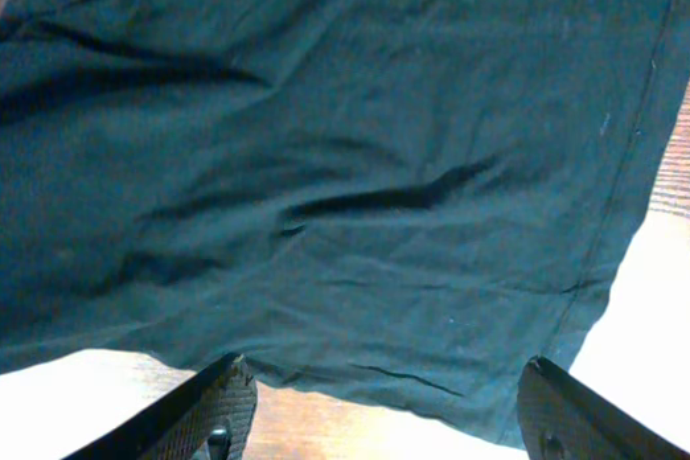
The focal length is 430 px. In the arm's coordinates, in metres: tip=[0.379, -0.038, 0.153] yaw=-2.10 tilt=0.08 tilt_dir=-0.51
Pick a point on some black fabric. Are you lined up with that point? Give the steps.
Black fabric: at (312, 176)
Spot straight below the gripper: (388, 185)
Error right in the picture ≈ -0.044 m
Error up in the picture ≈ 0.006 m
Picture right, in the arm's axes = (cos(yaw), sin(yaw)) = (cos(-2.10), sin(-2.10)) = (-0.505, -0.863)
Picture up, in the arm's axes = (-sin(yaw), cos(yaw)) = (0.863, -0.505)
Move = error right * picture right + error up * picture up = -0.044 * (-0.505, -0.863) + 0.006 * (0.863, -0.505) = (0.027, 0.035) m
Goal = tip + move = (0.379, -0.038) + (0.027, 0.035) = (0.406, -0.003) m
Distance to move = sqrt(0.027^2 + 0.035^2) = 0.044 m
Lined up (within 0.02 m)? 0.044 >= 0.02, so no
